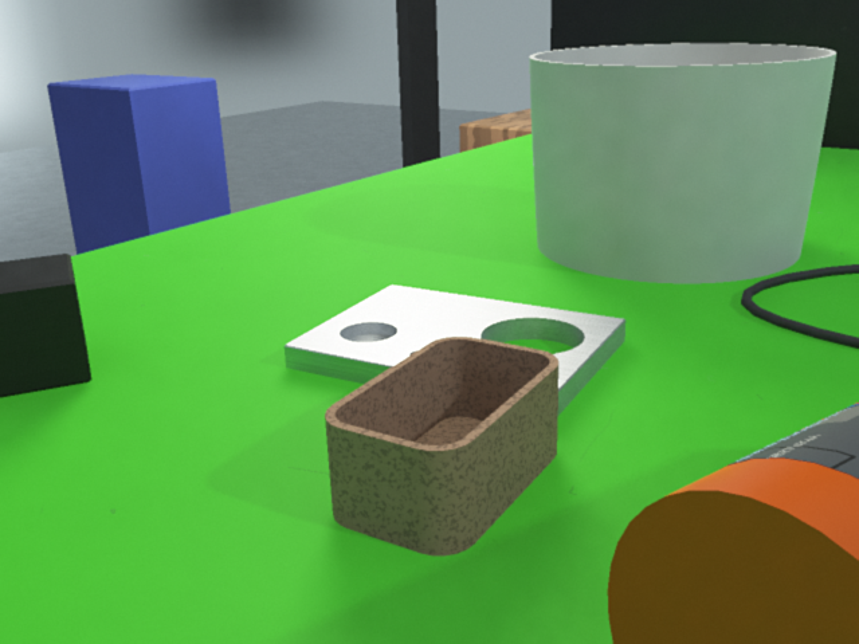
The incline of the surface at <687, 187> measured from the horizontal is 87°.
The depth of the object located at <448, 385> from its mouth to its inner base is 2.6cm.
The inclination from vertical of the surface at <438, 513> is 0°.
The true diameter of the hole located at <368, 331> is 2.2cm.
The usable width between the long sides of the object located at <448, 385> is 3.6cm.
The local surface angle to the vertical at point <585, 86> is 2°.
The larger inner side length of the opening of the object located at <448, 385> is 6.2cm.
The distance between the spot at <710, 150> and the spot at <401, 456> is 23.2cm.
